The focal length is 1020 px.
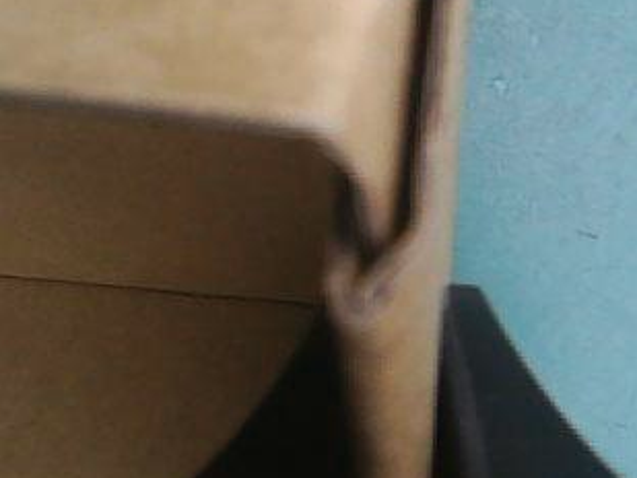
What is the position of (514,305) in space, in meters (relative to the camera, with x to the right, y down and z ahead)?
(0.053, 0.018, 0.280)

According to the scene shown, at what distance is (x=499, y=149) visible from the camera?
11.01 inches

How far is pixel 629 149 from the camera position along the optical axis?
0.278 meters

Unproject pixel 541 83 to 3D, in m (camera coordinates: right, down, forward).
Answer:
(0.062, -0.043, 0.279)

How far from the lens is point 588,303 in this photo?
27.9 cm

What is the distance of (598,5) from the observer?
27.7 centimetres

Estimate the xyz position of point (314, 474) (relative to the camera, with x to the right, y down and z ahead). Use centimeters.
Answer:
(0.0, 1.8, 8.3)

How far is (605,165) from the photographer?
0.278m

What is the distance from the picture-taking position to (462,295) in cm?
11.6

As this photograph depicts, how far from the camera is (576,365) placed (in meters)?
0.279

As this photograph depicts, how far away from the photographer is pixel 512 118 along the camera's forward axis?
0.279 metres

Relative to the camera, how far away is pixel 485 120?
280mm
